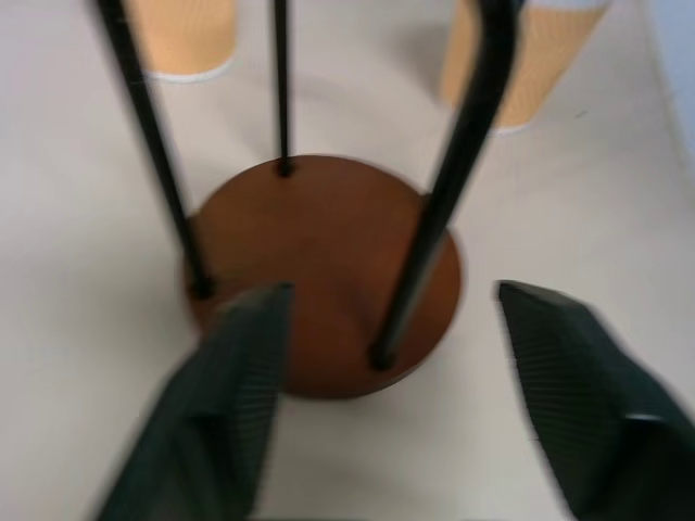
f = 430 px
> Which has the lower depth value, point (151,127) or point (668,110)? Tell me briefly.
Going with point (151,127).
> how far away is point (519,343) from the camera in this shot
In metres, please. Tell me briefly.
0.091 metres, roughly.
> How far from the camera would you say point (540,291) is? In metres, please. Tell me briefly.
Roughly 0.092 metres from the viewpoint.
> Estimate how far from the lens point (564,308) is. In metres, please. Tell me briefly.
I'd say 0.079 metres.
